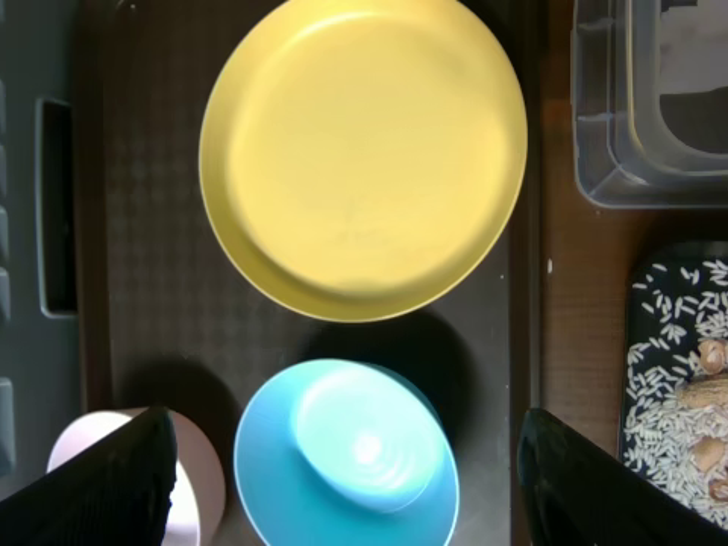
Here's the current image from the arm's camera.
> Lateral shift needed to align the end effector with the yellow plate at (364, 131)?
12 mm right
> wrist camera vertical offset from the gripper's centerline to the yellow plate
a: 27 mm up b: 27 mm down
a
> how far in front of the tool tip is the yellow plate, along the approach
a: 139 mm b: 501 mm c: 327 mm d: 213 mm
d
